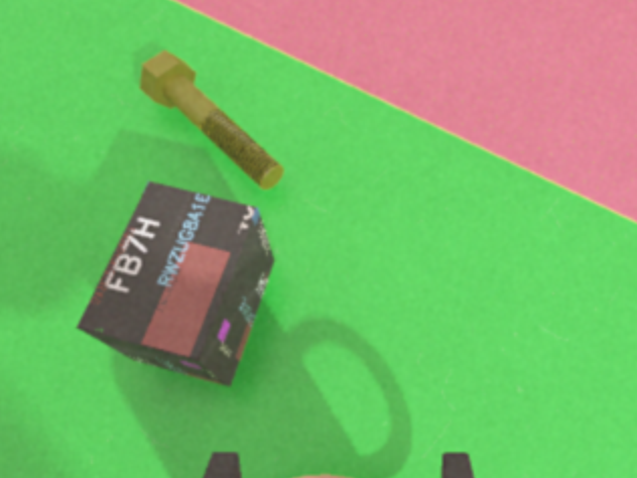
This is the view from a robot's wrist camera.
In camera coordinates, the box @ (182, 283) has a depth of 236mm.
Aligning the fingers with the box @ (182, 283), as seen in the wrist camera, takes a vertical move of 20mm up.
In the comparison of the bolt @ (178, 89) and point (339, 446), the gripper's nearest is point (339, 446).
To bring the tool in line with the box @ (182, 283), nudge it left.
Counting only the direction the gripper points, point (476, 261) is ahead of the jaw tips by 174mm.
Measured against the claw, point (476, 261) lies right.
